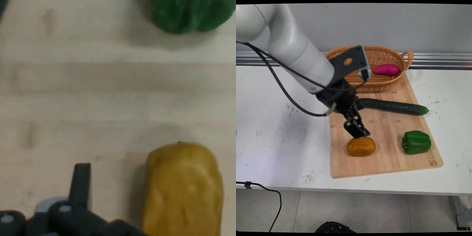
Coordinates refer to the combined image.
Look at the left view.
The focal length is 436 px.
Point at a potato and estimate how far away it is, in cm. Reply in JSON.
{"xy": [184, 191], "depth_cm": 27.3}
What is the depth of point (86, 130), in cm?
33.8
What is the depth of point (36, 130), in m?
0.340
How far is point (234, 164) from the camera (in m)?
0.325
